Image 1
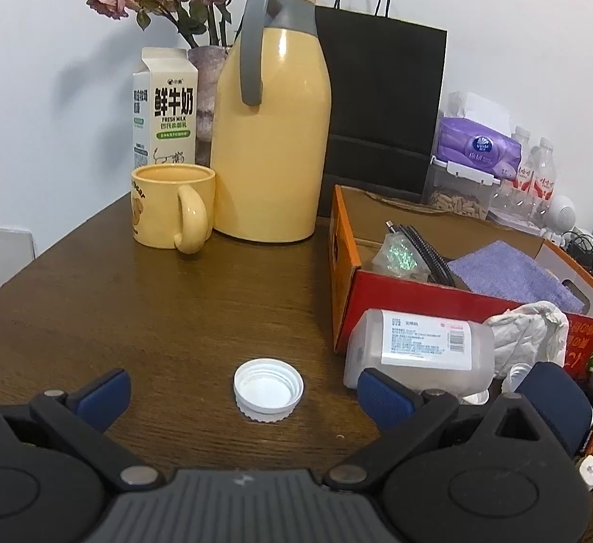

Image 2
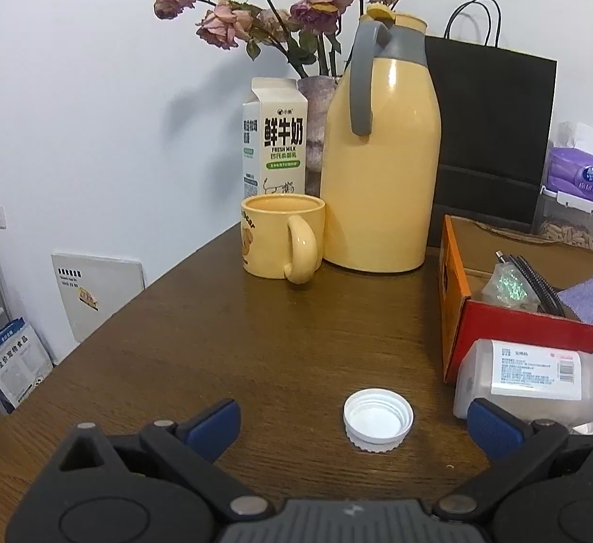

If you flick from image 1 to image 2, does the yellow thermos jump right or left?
right

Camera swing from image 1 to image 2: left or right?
left

